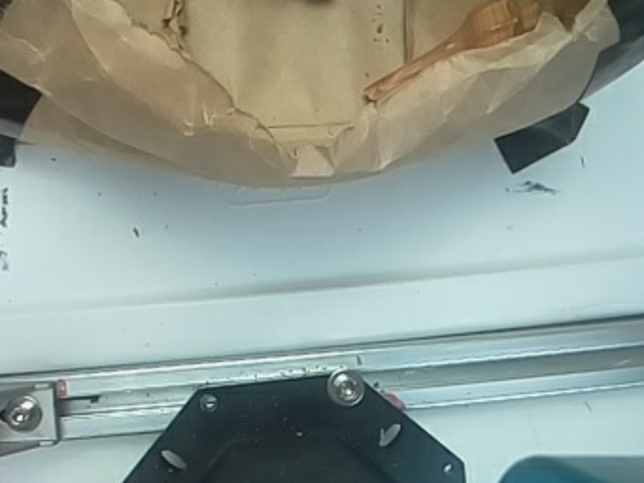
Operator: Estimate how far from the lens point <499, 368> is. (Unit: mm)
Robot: 290
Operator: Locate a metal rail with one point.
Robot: <416, 372>
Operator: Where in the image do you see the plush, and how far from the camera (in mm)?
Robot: No plush visible
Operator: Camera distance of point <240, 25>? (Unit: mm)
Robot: 299
